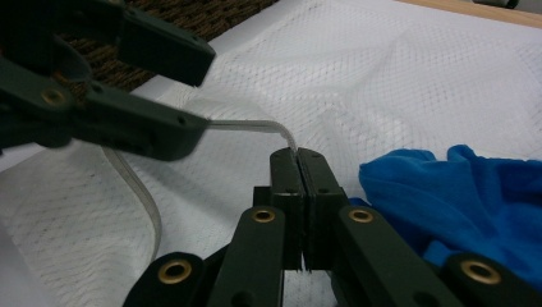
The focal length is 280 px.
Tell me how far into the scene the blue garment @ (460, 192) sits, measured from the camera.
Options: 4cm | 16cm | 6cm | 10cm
10cm
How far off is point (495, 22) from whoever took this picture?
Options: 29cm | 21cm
29cm
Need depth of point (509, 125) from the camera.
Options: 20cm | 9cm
20cm
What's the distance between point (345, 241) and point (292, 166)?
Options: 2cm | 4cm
4cm
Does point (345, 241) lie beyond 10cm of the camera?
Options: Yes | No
No
